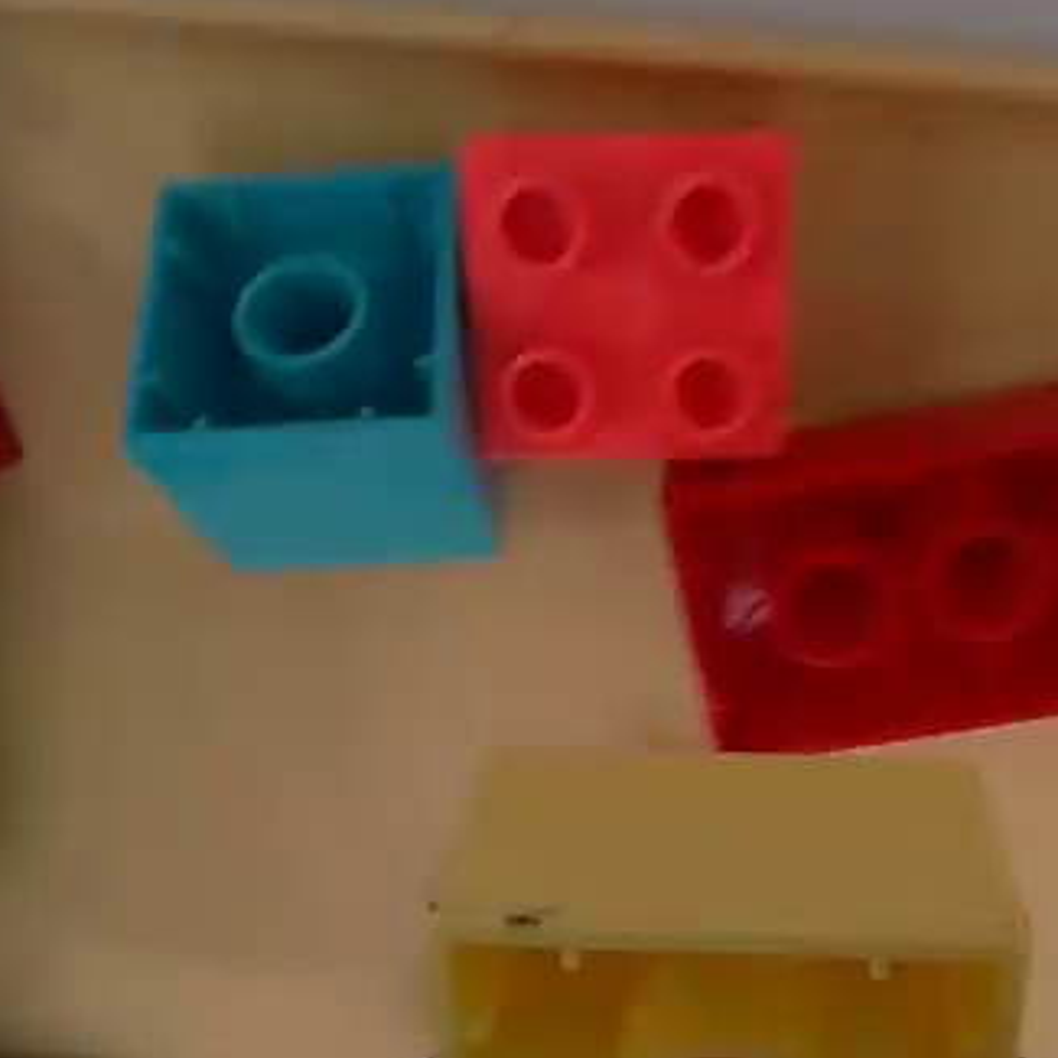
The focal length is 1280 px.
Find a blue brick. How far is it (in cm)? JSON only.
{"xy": [297, 405], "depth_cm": 13.2}
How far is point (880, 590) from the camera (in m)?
0.14
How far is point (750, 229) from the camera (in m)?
0.12
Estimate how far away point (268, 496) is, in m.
0.13
